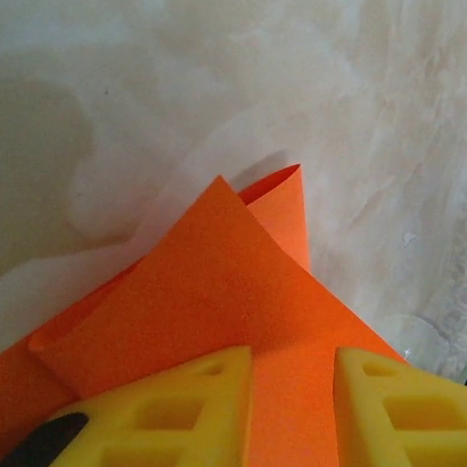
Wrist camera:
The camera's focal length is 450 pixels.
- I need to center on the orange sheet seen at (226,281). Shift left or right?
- Left
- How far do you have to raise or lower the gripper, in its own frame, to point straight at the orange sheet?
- Up: 1.0 in
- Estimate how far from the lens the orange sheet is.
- Approximately 3.1 in
